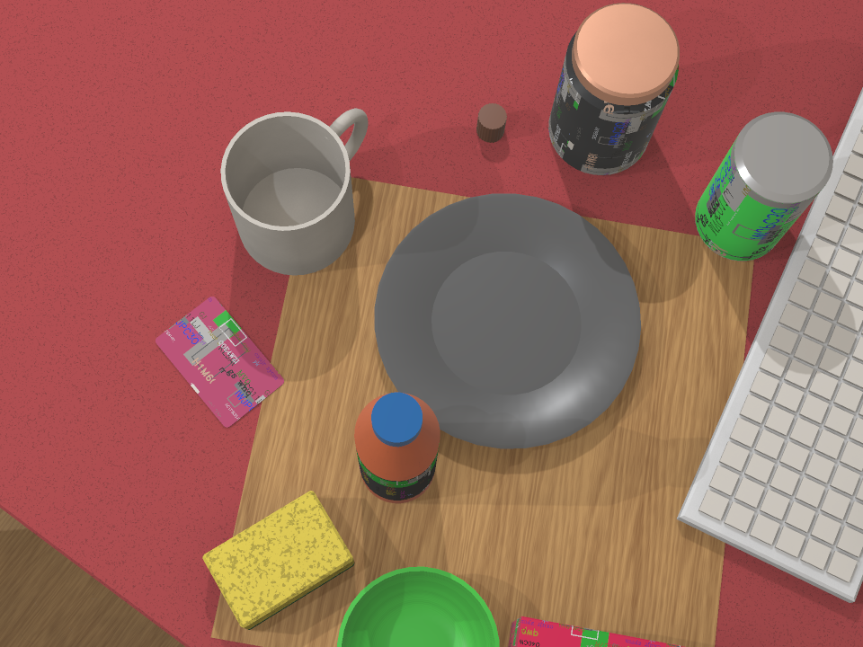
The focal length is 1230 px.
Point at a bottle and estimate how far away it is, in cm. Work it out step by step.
Location: (397, 447)
Endpoints: (356, 447), (438, 447)
Apparent span = 438 - 356 = 82 px
Physical span ≈ 5.0 cm
Distance from the camera = focal length × physical span / apparent span = 1230 × 5.0 / 82 = 75.0 cm
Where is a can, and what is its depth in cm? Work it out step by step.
Location: (763, 185)
Endpoints: (725, 157), (799, 216)
Apparent span = √((799 - 725)² + (216 - 157)²) = 95 px
Physical span ≈ 6.4 cm
Distance from the camera = focal length × physical span / apparent span = 1230 × 6.4 / 95 = 82.9 cm
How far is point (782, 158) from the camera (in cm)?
81.2
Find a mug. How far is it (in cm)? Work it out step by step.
Location: (293, 189)
Endpoints: (294, 112), (294, 274)
Apparent span = 274 - 112 = 162 px
Physical span ≈ 12.0 cm
Distance from the camera = focal length × physical span / apparent span = 1230 × 12.0 / 162 = 91.1 cm
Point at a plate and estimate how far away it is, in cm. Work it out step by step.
Location: (508, 320)
Endpoints: (409, 231), (607, 407)
Apparent span = √((607 - 409)² + (407 - 231)²) = 265 px
Physical span ≈ 19.2 cm
Distance from the camera = focal length × physical span / apparent span = 1230 × 19.2 / 265 = 89.1 cm
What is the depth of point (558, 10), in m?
0.979
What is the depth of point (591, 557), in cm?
85.5
